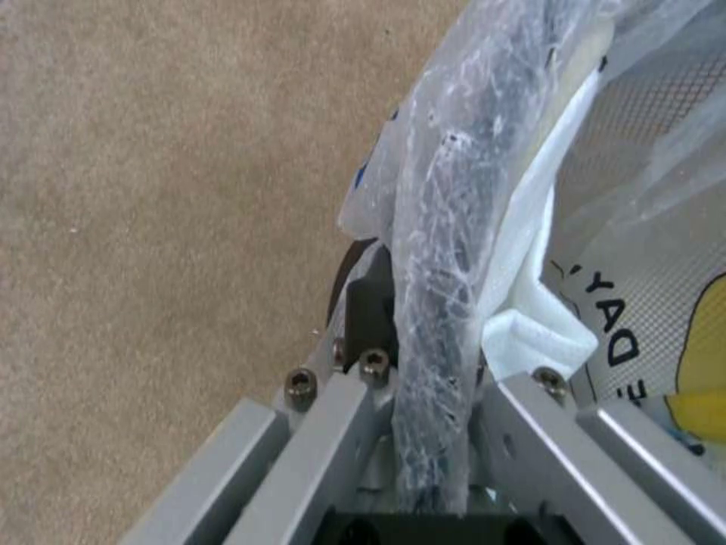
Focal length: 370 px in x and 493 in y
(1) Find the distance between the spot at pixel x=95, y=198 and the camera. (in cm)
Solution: That's 37.4cm.
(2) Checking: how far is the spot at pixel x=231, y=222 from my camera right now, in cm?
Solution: Approximately 39.5cm.
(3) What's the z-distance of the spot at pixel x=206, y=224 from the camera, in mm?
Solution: Roughly 390mm.
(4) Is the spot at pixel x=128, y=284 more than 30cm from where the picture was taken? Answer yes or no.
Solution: yes
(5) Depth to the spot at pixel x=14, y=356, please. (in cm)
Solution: Roughly 33.4cm from the viewpoint.
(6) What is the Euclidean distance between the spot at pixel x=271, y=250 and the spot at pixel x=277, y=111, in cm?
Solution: Roughly 12.7cm in a straight line.
